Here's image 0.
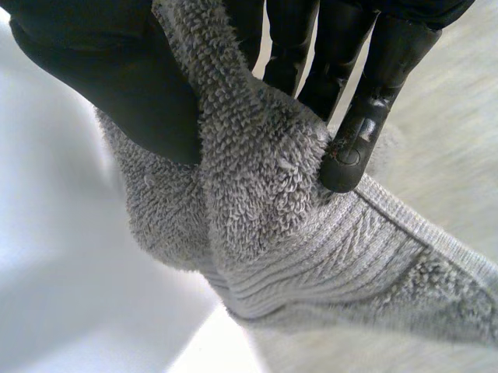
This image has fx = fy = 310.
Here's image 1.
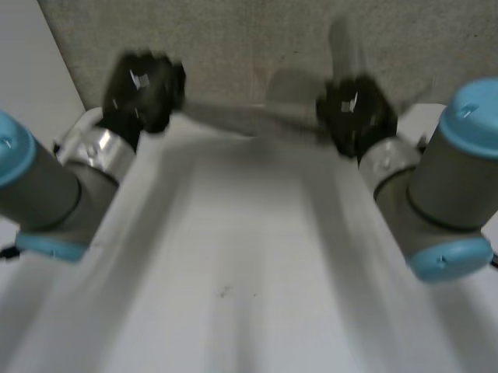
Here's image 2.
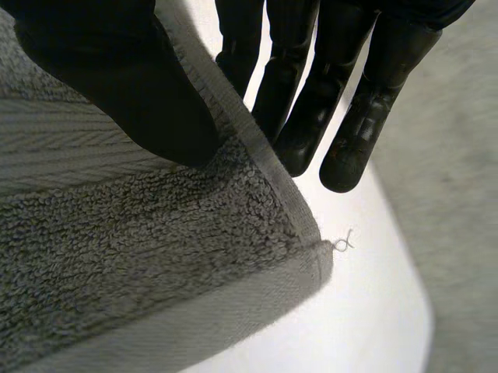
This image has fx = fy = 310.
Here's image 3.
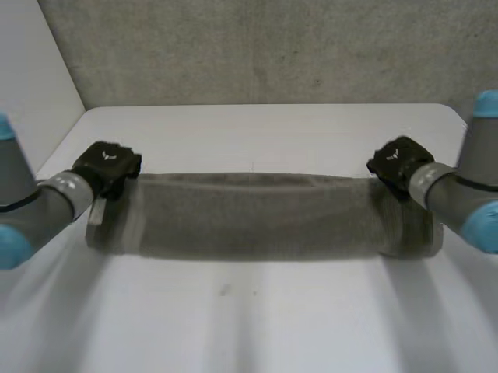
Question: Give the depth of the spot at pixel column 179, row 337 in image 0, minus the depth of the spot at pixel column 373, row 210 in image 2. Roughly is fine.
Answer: -0.13 metres

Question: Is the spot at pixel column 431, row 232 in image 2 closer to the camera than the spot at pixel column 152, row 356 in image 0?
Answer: no

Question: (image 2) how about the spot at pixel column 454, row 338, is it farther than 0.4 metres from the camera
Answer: yes

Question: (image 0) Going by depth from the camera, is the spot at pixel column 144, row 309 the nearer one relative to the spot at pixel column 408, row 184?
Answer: yes

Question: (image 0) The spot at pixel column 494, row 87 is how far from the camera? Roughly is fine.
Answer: 0.54 metres

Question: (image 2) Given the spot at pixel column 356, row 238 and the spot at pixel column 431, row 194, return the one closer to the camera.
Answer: the spot at pixel column 356, row 238

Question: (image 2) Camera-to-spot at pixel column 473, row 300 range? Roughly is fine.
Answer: 0.53 metres

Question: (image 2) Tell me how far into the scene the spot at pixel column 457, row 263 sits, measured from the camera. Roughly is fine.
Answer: 0.53 metres

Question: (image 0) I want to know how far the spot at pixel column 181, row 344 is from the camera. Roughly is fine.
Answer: 0.40 metres

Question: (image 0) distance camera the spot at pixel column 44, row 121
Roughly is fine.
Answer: 0.40 metres

